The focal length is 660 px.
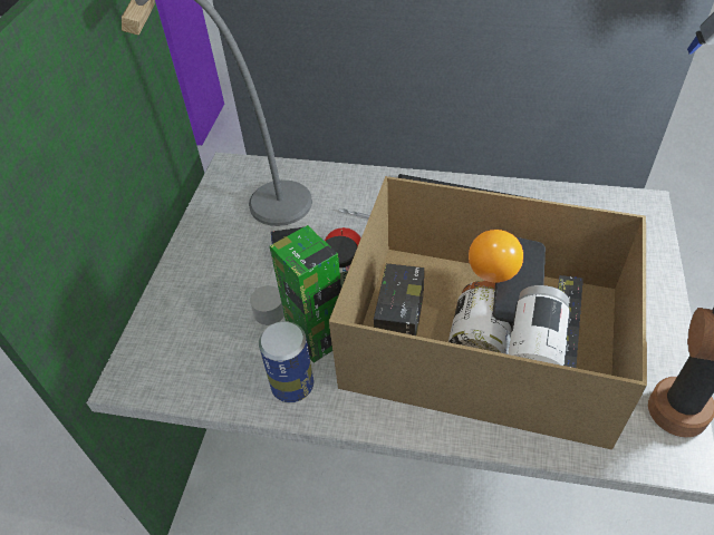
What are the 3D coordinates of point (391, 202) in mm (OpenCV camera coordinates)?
(57, -108, 1088)

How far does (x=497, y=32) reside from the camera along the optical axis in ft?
4.119

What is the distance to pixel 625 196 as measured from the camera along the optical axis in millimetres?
1242

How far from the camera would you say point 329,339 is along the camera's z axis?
1013 millimetres

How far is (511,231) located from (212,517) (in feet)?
3.141

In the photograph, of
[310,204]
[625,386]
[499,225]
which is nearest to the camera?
[625,386]

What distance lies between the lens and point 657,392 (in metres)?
0.924

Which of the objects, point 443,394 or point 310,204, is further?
point 310,204

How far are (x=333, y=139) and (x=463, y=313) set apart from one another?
695 mm

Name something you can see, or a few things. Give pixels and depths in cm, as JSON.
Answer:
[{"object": "jar", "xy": [540, 324], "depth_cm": 85.4}, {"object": "cylinder", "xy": [267, 305], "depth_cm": 106.0}, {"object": "can", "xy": [287, 361], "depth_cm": 89.6}, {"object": "box", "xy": [399, 299], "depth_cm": 100.6}]

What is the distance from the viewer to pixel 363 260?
98.4 cm

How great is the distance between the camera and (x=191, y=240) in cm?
122.0

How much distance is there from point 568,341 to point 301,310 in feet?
1.242

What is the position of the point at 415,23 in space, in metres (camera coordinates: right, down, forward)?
(0.114, -0.474, 1.273)

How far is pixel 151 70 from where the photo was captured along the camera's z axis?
3.857 ft

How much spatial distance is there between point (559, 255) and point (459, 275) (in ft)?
0.556

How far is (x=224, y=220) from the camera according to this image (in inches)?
49.25

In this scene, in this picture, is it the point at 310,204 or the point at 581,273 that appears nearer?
the point at 581,273
